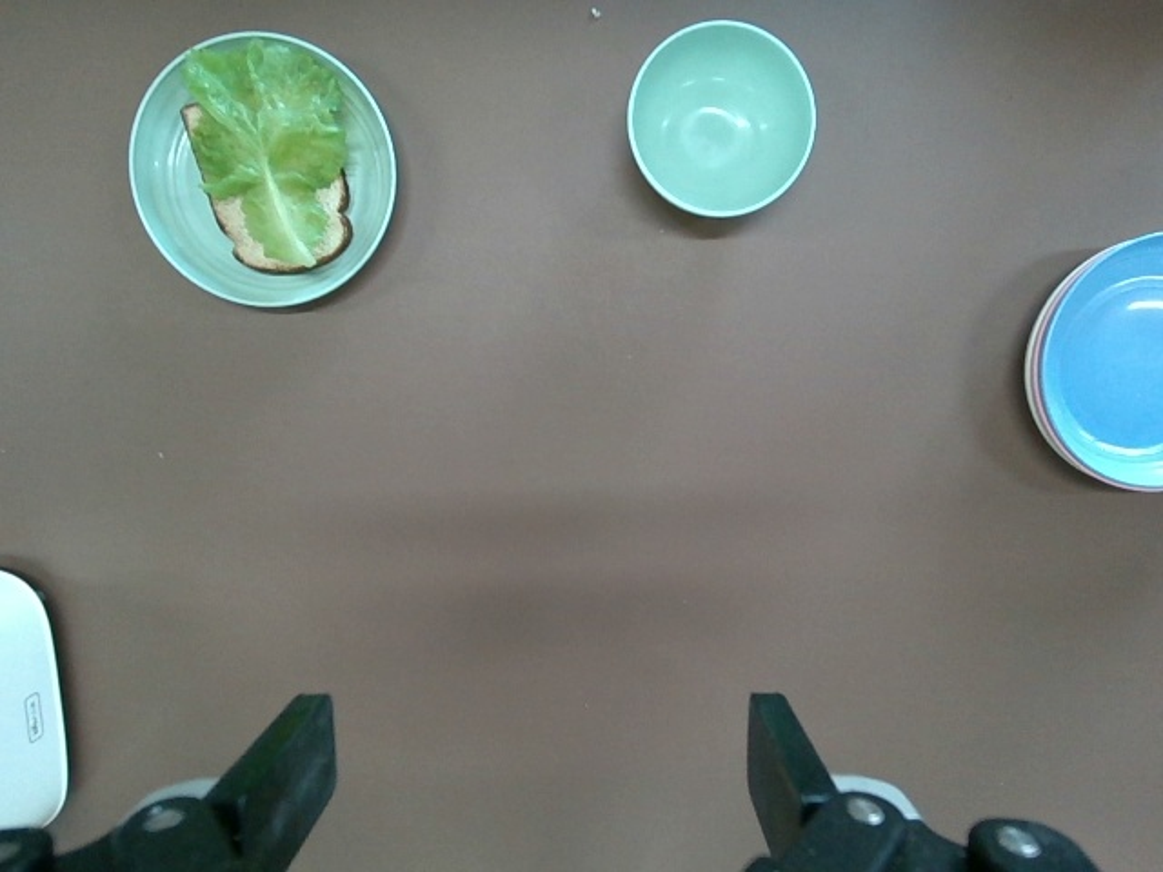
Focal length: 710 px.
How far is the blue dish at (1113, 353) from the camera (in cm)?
54.9
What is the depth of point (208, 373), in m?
0.567
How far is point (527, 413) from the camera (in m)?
0.570
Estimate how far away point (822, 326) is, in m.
0.567
